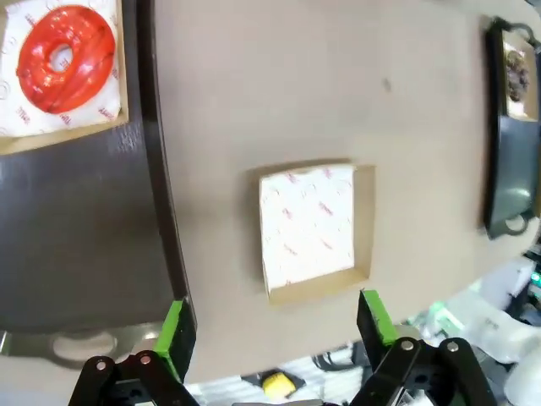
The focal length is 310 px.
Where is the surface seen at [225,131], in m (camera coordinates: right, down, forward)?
(-0.043, -0.072, 0.283)

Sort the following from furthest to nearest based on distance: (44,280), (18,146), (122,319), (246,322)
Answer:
(246,322), (122,319), (44,280), (18,146)

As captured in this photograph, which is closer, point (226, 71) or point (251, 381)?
point (226, 71)

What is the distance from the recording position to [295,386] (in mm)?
601

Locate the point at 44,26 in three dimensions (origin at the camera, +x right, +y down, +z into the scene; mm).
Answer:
(-184, -147, 167)

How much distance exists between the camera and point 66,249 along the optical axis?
0.844 feet

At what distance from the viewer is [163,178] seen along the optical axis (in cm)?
26.6

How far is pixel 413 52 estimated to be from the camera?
0.323 m

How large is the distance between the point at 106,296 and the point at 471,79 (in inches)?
22.28

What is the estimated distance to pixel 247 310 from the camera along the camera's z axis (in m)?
0.346

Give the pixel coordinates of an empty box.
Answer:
(308,227)

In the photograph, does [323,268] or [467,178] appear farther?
[467,178]

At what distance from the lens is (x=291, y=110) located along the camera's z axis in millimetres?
297

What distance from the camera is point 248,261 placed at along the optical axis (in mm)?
329

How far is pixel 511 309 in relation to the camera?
168.2cm

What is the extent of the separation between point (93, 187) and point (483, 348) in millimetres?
879

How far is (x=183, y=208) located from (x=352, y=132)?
197mm

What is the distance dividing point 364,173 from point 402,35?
7.27 inches
